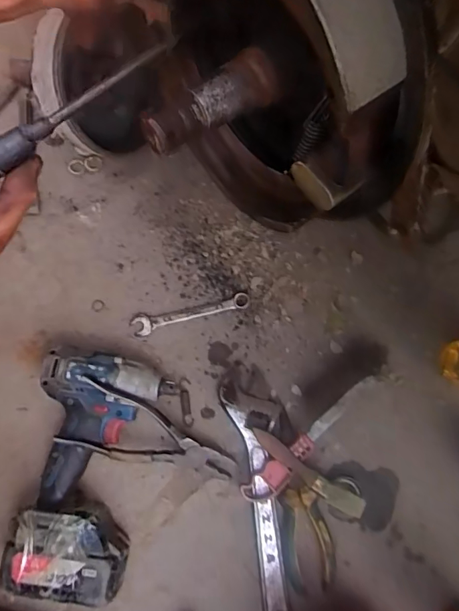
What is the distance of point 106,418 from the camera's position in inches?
20.02

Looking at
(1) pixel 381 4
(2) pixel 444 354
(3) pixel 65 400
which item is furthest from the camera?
(2) pixel 444 354

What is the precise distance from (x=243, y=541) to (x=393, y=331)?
299 millimetres

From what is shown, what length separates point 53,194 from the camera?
2.002 feet

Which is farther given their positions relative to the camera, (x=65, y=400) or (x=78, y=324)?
(x=78, y=324)

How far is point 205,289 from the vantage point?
58.8cm

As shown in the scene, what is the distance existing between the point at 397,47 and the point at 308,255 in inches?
16.90

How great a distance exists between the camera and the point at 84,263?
1.950ft

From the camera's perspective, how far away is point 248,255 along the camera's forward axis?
1.957 ft

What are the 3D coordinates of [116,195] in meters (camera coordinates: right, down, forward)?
(-0.148, -0.144, 0.616)

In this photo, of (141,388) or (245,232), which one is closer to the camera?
(141,388)

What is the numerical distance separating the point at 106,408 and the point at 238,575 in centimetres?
22.8

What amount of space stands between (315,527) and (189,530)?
13.9cm

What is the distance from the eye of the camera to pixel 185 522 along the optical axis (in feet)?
1.739

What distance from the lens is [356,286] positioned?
1.931 ft

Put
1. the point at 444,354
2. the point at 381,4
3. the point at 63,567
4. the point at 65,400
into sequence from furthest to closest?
the point at 444,354
the point at 65,400
the point at 63,567
the point at 381,4

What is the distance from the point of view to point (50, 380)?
510mm

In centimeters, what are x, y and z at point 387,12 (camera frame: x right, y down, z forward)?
(5.7, -10.6, 17.0)

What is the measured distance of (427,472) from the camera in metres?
0.548

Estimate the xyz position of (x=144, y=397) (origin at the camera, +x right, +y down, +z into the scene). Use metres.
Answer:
(-0.092, 0.100, 0.512)

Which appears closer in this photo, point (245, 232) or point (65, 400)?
point (65, 400)

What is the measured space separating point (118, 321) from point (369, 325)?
1.008 feet

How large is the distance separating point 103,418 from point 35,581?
160mm
